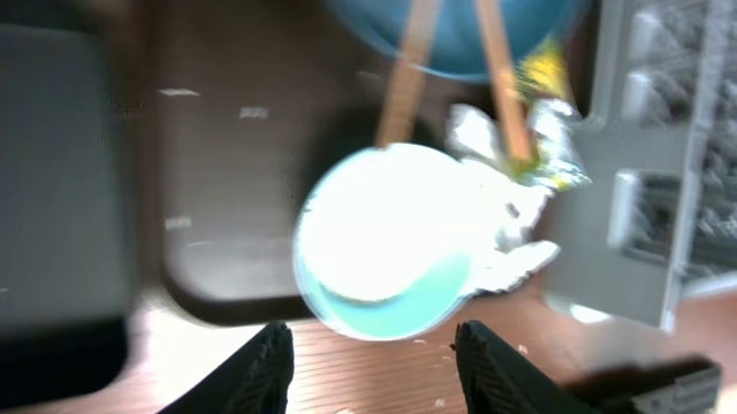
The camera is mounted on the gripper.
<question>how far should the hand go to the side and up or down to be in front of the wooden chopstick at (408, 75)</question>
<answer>right: 2.0 centimeters / up: 4.8 centimeters</answer>
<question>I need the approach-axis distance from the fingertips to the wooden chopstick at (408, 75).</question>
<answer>13.9 centimeters</answer>
